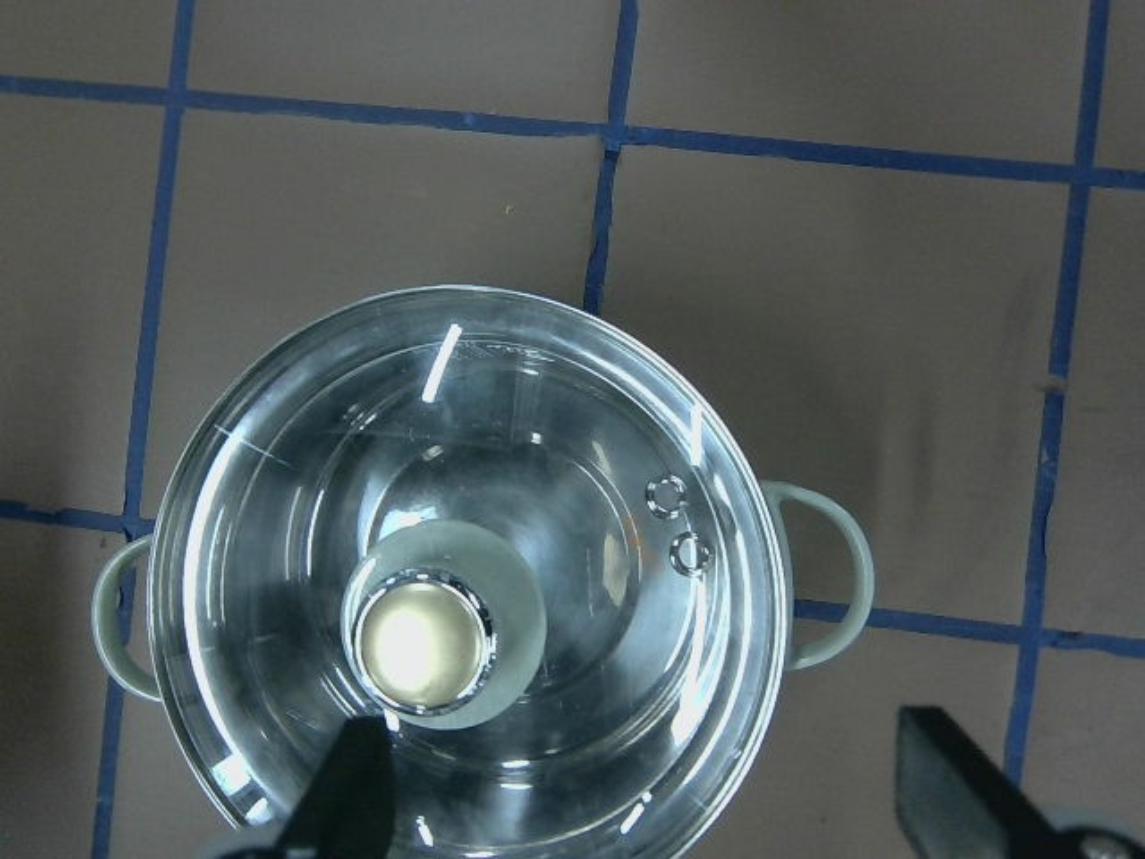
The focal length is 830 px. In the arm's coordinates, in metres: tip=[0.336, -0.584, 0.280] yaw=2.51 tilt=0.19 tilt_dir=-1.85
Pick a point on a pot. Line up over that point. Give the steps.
Pot: pixel (478, 419)
Going straight down, the gripper lands at: (636, 580)
Gap right in the picture ≈ -0.074 m
Gap up in the picture ≈ 0.079 m
Picture right, in the arm's axes = (cos(yaw), sin(yaw)) = (cos(2.51), sin(2.51)) = (-0.807, 0.590)
Picture up, in the arm's axes = (-sin(yaw), cos(yaw)) = (-0.590, -0.807)
Move = gap right × picture right + gap up × picture up = -0.074 × (-0.807, 0.590) + 0.079 × (-0.590, -0.807) = (0.013, -0.107) m
Target = tip + move = (0.336, -0.584) + (0.013, -0.107) = (0.349, -0.691) m
Distance to move = √(0.013² + (-0.107)²) = 0.108 m
Lined up already (within 0.02 m)? 0.108 ≥ 0.02, so no
